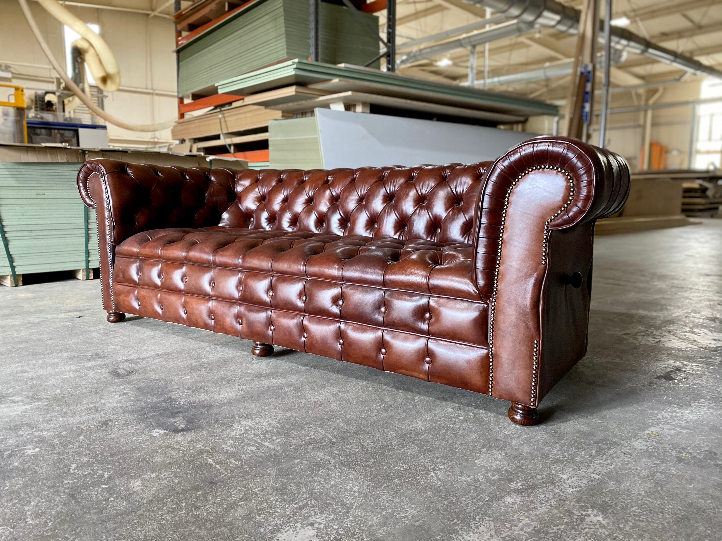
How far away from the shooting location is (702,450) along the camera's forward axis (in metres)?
1.40

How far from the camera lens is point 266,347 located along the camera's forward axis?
86.2 inches

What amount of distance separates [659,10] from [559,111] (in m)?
6.90

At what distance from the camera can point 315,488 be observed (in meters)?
1.21

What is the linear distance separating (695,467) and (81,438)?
1663 mm

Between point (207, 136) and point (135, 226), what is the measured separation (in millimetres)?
3732

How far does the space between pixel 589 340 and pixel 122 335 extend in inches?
88.3

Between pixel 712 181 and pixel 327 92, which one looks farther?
pixel 712 181

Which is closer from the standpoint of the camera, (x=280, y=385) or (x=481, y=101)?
(x=280, y=385)

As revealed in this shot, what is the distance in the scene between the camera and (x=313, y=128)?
4.13 metres

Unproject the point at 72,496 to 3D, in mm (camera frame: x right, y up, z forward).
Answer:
(-663, -519, 1174)

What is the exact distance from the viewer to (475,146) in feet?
16.3

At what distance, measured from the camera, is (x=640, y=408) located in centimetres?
169

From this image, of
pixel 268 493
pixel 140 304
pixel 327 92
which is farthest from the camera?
pixel 327 92

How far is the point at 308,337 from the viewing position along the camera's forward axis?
6.43 feet

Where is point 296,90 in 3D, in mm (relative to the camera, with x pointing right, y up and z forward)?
(-514, 1439, 4090)

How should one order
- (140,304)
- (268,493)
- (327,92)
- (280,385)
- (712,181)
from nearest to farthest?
(268,493), (280,385), (140,304), (327,92), (712,181)

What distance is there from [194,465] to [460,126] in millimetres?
4283

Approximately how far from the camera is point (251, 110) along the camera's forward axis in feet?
16.4

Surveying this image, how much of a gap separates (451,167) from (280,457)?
5.10 ft

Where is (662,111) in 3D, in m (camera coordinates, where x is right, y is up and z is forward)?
(9.96, 5.25, 16.88)

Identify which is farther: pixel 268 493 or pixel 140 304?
pixel 140 304

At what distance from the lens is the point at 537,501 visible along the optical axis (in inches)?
46.1
